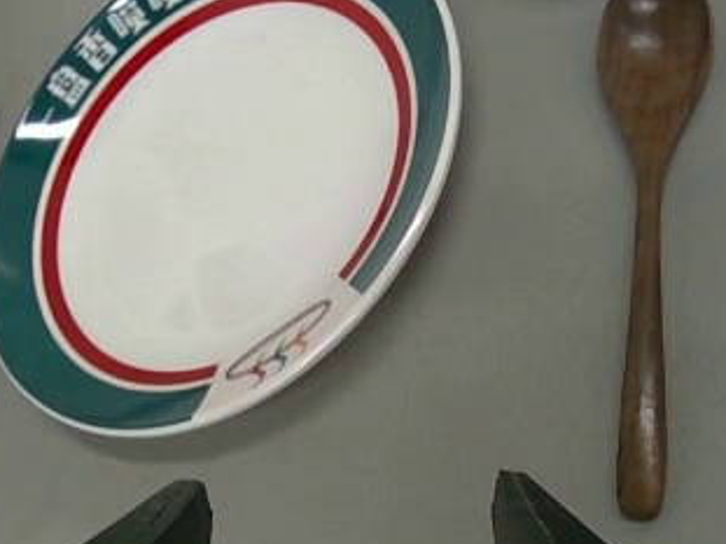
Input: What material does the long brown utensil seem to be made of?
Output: Wood
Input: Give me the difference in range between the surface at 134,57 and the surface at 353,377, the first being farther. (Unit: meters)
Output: 0.100
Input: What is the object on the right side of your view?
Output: Spoon
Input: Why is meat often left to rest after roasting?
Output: To keep its juices in
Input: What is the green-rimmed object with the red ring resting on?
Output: A grey surface
